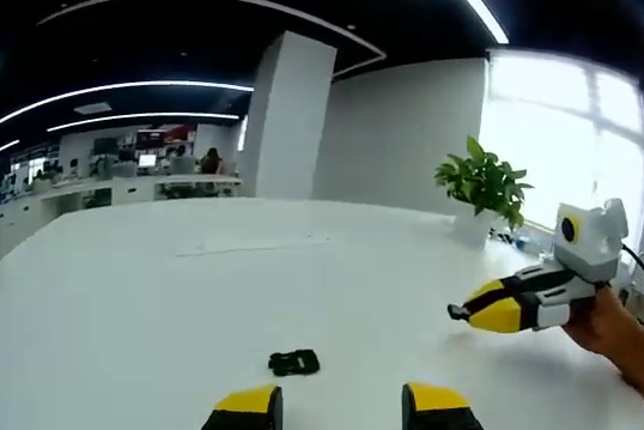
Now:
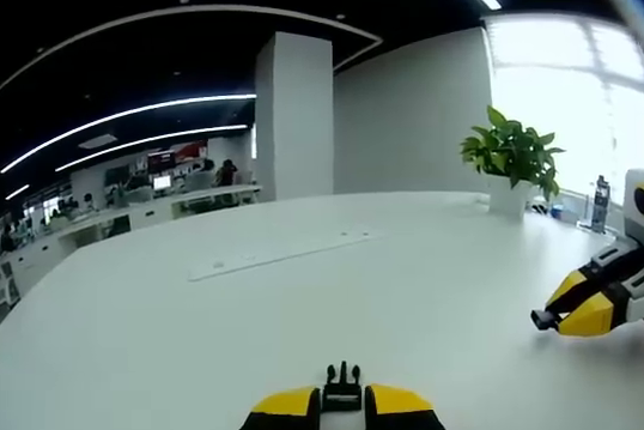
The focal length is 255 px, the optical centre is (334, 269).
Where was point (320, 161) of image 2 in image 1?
[303, 164]
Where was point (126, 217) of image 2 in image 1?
[108, 190]
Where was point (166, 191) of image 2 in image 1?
[150, 169]
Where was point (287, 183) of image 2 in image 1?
[269, 181]
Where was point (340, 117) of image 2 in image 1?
[330, 124]
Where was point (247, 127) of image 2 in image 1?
[238, 118]
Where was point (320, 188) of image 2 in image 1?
[299, 191]
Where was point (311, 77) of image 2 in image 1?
[310, 80]
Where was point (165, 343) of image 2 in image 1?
[158, 298]
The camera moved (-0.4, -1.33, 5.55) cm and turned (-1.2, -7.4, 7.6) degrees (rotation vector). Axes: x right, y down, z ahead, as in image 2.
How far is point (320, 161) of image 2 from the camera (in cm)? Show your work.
Match in image 1: (303, 164)
Lens distortion: too large to triangulate
Estimated depth ≈ 286.3 cm
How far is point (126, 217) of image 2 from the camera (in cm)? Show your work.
Match in image 1: (108, 190)
Lens distortion: too large to triangulate
Estimated depth ≈ 159.3 cm
